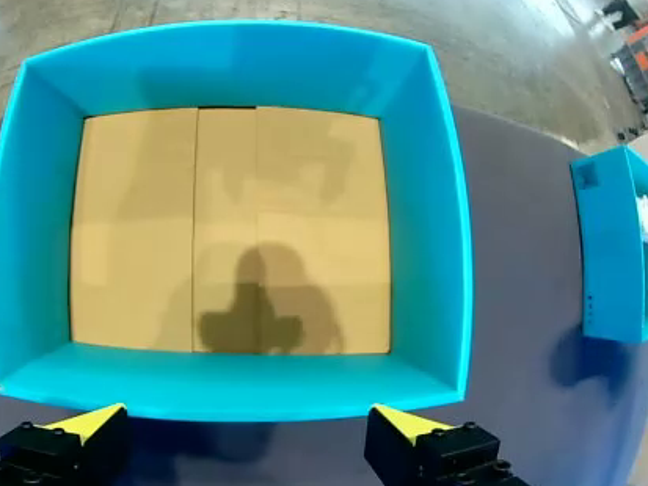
Quick one: depth of point (485, 272)?
a. 21.0 cm b. 40.2 cm
Answer: b
Does the gap between the lens and point (167, 66) exceed 60 cm?
a. Yes b. No
Answer: b
Guess how far point (124, 16) is from the lens.
a. 60.0 cm b. 107.5 cm
Answer: b
Would you say point (477, 400) or point (338, 36) is farther from the camera?
a. point (338, 36) b. point (477, 400)
Answer: b
distance from point (356, 165) to point (124, 16)?
a. 151.4 cm b. 95.8 cm c. 60.7 cm d. 38.4 cm
Answer: a
